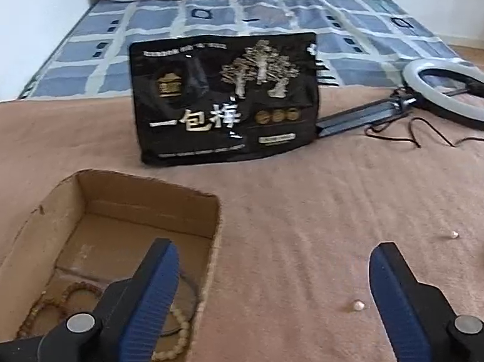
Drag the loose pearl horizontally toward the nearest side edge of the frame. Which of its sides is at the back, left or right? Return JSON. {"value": "left"}
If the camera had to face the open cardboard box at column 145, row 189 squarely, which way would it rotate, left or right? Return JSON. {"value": "left"}
